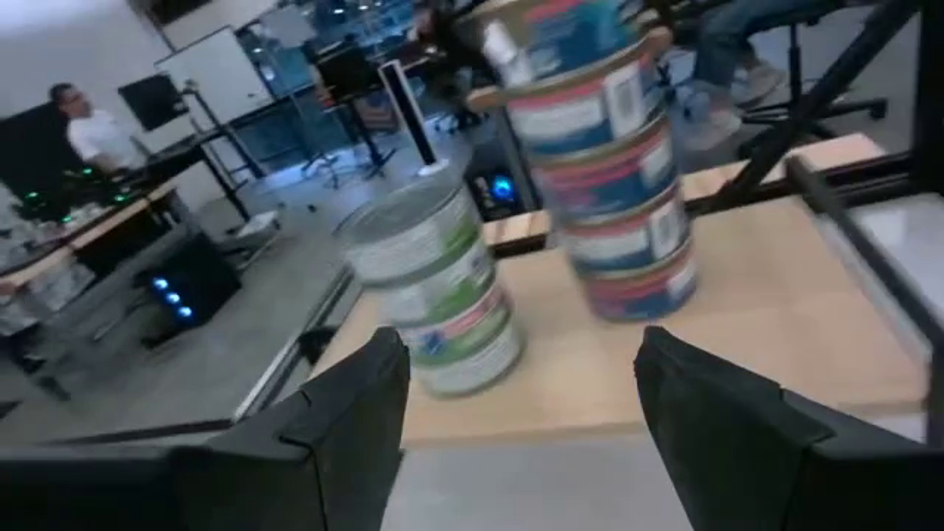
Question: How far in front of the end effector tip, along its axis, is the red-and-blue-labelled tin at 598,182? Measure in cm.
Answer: 16.7 centimetres.

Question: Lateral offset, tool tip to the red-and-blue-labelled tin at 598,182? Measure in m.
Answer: Right by 0.056 metres.

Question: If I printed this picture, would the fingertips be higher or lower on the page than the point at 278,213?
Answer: Lower.

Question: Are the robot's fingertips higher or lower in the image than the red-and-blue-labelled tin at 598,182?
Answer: Lower.

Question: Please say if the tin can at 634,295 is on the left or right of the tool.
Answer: Right.

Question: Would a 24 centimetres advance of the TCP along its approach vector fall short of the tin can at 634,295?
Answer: No.

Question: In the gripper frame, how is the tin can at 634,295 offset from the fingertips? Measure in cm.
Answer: Right by 8.9 centimetres, down by 6.2 centimetres, forward by 18.1 centimetres.

